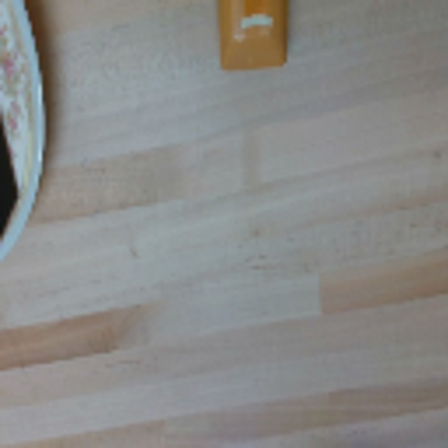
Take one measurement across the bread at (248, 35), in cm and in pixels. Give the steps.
True size ≈ 4.3 cm
Edge pixels: (222, 35), (285, 35)
Size in pixels = 285 - 222 = 63 px
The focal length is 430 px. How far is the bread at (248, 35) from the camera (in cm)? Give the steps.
Depth = focal length × true size / size in pixels = 430 × 4.3 / 63 = 29.3 cm
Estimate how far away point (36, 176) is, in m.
0.34
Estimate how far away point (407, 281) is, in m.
0.39
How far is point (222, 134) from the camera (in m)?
0.34
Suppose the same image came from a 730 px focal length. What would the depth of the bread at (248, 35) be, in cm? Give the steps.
Depth = focal length × true size / size in pixels = 730 × 4.3 / 63 = 49.8 cm
